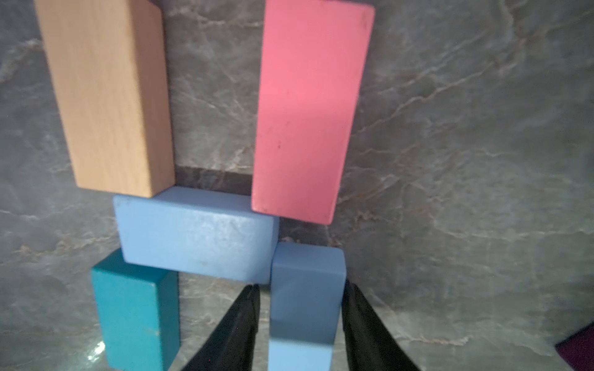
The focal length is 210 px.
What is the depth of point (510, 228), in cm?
8.3
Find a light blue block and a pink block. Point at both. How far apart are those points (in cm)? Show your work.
Light blue block: pixel (192, 231), depth ≈ 7.8 cm
Pink block: pixel (316, 32), depth ≈ 5.7 cm
Difference in the image plane ≈ 7.1 cm
Depth difference = 7.8 - 5.7 = 2.1 cm
Total distance = sqrt(difference in the image plane^2 + depth difference^2) = sqrt(7.1^2 + 2.1^2) = 7.4 cm
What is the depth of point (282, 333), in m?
0.09
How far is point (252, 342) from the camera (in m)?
0.10
